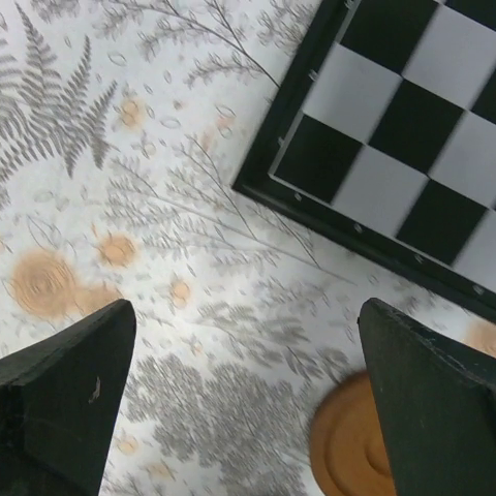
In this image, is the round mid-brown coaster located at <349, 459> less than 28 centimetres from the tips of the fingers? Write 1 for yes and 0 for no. 1
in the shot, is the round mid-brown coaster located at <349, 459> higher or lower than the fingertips lower
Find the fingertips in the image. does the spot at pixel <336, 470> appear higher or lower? lower
